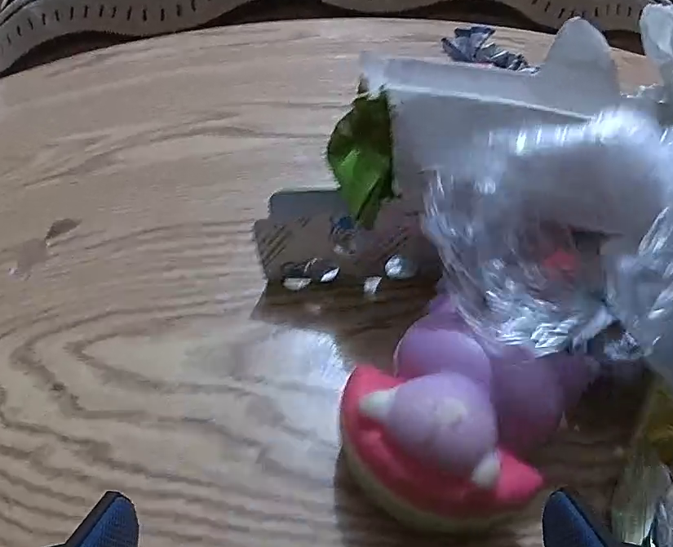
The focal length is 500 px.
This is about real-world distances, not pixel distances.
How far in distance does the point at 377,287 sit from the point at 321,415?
2.32 inches

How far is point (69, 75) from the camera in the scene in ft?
1.225

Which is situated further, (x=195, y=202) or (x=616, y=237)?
(x=195, y=202)

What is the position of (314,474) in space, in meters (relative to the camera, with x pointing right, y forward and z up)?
(-0.007, 0.143, -0.060)

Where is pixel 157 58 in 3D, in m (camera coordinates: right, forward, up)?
(-0.146, 0.374, 0.184)

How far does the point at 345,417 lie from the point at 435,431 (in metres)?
0.028

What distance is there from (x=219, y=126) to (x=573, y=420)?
0.798 feet

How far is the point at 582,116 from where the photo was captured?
151 millimetres

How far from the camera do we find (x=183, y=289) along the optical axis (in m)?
0.195

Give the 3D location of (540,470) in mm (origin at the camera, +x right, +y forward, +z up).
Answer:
(66, 142, -61)

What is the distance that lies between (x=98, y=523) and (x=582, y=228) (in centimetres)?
14.2

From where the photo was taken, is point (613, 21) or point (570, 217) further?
point (613, 21)

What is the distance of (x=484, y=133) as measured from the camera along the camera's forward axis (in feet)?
0.485

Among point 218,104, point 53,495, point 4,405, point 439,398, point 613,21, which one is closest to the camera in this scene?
point 439,398

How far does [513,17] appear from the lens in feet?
3.021

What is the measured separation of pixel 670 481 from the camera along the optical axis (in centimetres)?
11.5

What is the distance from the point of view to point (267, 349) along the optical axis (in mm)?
175

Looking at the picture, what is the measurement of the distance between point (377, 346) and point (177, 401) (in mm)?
73

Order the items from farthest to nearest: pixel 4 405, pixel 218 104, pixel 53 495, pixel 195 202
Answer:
pixel 218 104
pixel 195 202
pixel 4 405
pixel 53 495

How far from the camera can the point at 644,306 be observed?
111 millimetres

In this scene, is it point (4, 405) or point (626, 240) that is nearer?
point (626, 240)

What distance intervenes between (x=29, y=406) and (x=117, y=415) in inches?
1.54

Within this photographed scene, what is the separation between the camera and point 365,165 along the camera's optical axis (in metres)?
0.163
